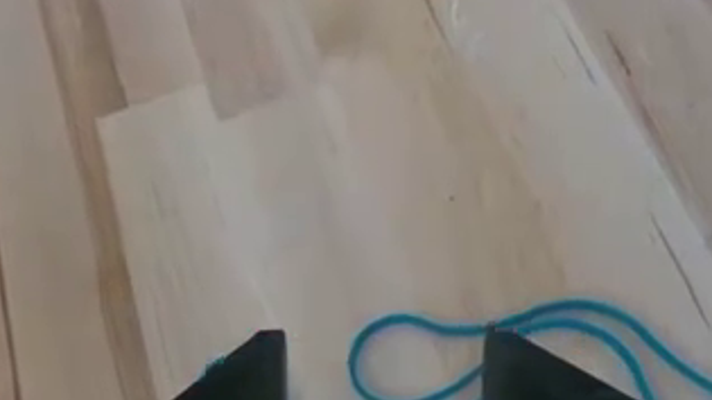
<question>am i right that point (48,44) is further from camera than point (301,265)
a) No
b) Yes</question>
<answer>b</answer>
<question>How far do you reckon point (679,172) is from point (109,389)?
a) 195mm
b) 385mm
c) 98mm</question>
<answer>a</answer>
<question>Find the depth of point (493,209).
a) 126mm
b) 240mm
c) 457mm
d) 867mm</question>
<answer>b</answer>
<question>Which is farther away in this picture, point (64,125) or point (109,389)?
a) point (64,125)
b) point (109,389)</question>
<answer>a</answer>
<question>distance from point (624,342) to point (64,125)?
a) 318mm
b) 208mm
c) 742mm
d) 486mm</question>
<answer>b</answer>
